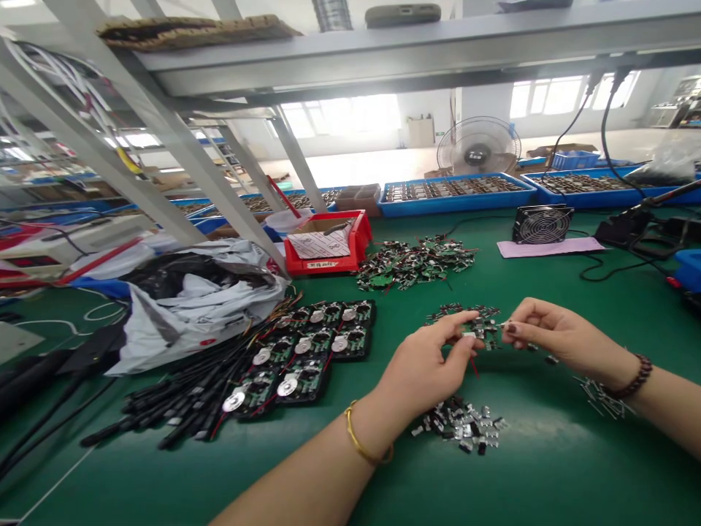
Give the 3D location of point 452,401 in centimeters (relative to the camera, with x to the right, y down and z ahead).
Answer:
(12.0, 22.2, 26.5)

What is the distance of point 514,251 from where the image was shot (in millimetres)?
482

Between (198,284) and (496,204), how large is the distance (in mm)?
841

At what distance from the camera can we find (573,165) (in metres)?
2.358

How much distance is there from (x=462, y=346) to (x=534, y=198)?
0.815 meters

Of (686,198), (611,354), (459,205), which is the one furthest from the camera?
(459,205)

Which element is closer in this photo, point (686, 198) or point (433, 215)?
point (686, 198)

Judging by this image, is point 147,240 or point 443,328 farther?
point 147,240

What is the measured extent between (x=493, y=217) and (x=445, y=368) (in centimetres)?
71.2

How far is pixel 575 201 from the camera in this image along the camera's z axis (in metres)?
0.586

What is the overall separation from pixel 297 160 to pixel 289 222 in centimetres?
22.2

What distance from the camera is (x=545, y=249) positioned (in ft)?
1.487

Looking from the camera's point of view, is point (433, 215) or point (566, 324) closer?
point (566, 324)

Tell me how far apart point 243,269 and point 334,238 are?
0.178m

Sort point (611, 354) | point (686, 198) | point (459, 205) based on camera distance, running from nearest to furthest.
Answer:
point (611, 354), point (686, 198), point (459, 205)

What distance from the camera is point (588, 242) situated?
0.432m

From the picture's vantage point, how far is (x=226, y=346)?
46.4 centimetres

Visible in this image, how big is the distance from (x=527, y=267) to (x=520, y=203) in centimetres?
46.2

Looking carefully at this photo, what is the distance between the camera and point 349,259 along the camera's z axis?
1.783ft

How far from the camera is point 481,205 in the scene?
2.389 ft

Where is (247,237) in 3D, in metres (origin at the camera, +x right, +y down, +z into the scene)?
(-0.185, -0.064, 0.519)

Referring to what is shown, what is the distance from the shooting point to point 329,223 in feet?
2.155

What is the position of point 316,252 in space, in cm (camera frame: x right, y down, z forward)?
(-7.1, -3.1, 57.1)
